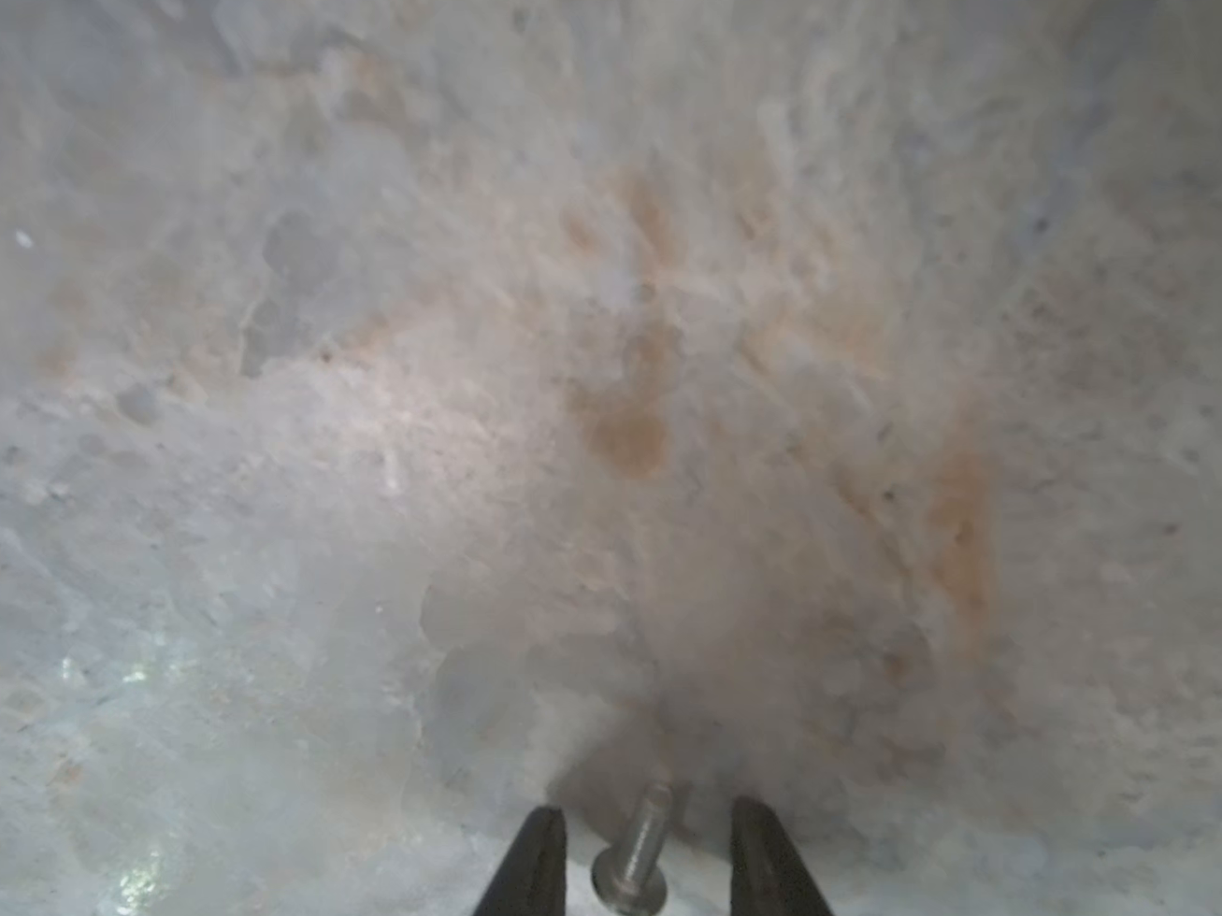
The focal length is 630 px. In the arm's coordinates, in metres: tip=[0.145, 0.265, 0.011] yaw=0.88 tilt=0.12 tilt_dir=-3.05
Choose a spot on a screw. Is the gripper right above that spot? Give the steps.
Screw: pixel (627, 876)
Where the gripper would land: (651, 833)
Gap right in the image ≈ -0.003 m
Gap up in the image ≈ -0.005 m
Image right, in the arm's axes = (cos(yaw), sin(yaw)) = (cos(0.88), sin(0.88)) = (0.637, 0.771)
Image up, in the arm's axes = (-sin(yaw), cos(yaw)) = (-0.771, 0.637)
Move = gap right × image right + gap up × image up = -0.003 × (0.637, 0.771) + (-0.005) × (-0.771, 0.637) = (0.002, -0.005) m
Target = tip + move = (0.145, 0.265) + (0.002, -0.005) = (0.147, 0.260) m
Distance to move = √(0.002² + (-0.005)²) = 0.005 m
Lined up (within 0.02 m)? 0.005 < 0.02, so yes
